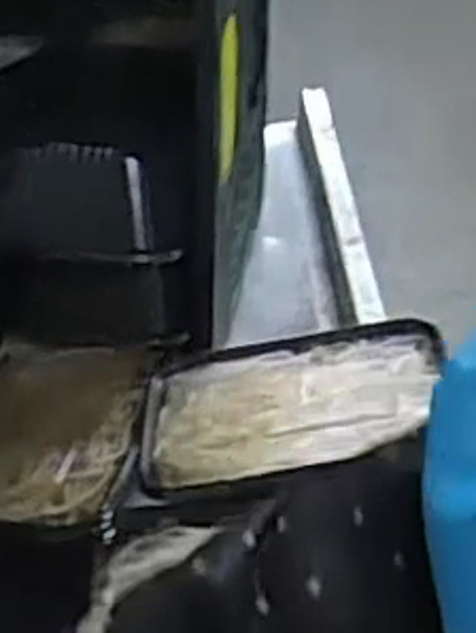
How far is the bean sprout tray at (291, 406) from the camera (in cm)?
72.9
